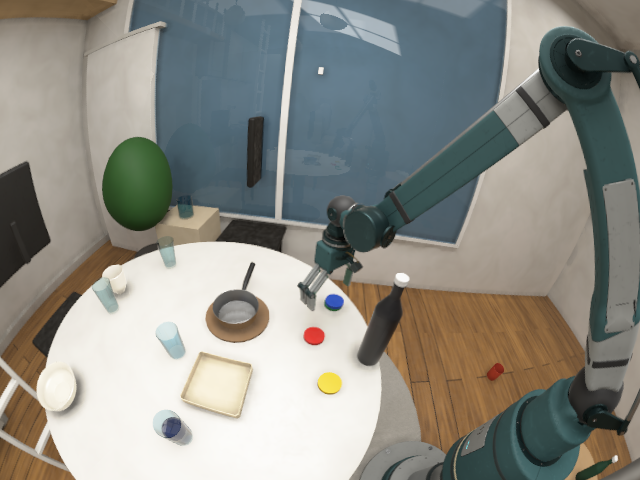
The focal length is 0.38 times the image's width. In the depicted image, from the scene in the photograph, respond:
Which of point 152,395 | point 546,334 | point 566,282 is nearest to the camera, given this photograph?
point 152,395

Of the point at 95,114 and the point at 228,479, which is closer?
the point at 228,479

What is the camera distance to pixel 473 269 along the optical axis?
2.056 meters

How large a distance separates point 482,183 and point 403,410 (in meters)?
1.737

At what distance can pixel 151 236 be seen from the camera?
2.028m

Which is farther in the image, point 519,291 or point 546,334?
point 519,291

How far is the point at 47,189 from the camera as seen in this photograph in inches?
49.25

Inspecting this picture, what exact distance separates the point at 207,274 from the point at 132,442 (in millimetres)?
726

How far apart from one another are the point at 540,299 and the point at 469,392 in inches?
77.50

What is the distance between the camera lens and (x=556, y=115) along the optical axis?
0.222m

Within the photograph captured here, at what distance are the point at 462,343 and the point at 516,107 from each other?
191.7 cm

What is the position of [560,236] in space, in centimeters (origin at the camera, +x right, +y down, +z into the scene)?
(262.3, -3.8, 176.8)

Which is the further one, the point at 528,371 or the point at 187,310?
the point at 528,371

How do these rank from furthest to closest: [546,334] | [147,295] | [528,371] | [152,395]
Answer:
1. [546,334]
2. [528,371]
3. [147,295]
4. [152,395]

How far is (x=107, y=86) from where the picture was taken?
1271mm

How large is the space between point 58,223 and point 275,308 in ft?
8.422

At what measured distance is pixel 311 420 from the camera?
523mm

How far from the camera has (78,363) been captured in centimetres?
45.6

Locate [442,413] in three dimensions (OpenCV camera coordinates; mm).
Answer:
(769, 1089, 1140)

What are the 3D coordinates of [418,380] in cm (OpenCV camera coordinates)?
(65.8, 93.8, 136.7)

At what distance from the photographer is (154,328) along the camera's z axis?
679 millimetres

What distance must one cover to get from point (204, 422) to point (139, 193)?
4.514 ft

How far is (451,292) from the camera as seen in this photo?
7.194ft
